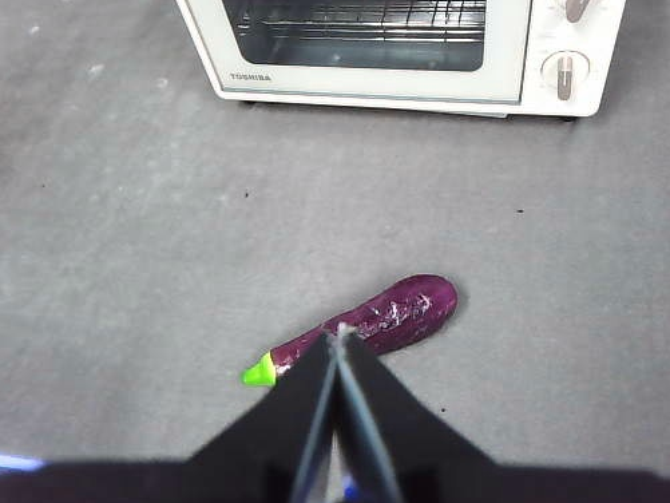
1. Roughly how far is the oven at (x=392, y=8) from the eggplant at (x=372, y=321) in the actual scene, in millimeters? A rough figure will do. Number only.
256
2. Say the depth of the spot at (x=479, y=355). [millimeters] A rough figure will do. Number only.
448
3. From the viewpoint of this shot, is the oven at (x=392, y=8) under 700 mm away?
Yes
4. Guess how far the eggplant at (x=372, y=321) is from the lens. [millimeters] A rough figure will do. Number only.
427
